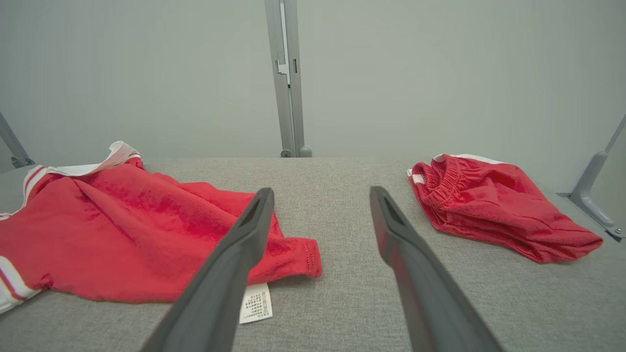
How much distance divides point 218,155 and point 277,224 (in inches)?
24.13

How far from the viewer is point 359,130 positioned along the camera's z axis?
2.446 feet

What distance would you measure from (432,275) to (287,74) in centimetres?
69.0

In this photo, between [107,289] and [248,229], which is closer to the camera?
[248,229]

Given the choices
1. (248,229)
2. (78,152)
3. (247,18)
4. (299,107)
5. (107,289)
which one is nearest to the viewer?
(248,229)

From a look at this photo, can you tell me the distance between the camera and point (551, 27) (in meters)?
0.569

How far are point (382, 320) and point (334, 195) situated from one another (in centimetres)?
16.6

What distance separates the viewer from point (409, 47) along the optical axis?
0.623m

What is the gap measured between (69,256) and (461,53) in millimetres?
849

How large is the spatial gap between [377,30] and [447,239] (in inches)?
22.22

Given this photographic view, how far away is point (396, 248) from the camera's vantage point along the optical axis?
0.079 m

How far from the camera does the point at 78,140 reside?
0.801 meters

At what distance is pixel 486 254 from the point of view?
9.36 inches

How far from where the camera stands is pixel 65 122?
30.32 inches

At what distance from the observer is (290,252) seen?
0.210m

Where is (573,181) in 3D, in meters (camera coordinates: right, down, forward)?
(0.885, 0.023, 0.775)

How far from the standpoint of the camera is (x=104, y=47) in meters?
0.651

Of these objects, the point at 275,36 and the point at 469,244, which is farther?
the point at 275,36

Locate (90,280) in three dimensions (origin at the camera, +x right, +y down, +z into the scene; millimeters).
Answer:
(-204, 98, 212)

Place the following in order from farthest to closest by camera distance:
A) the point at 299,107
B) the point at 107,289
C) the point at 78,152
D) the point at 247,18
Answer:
1. the point at 78,152
2. the point at 299,107
3. the point at 247,18
4. the point at 107,289

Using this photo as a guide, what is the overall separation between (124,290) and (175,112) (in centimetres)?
66.4

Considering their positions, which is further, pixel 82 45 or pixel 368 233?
pixel 82 45

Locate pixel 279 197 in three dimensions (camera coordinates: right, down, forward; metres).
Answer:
(-0.043, 0.032, 0.325)
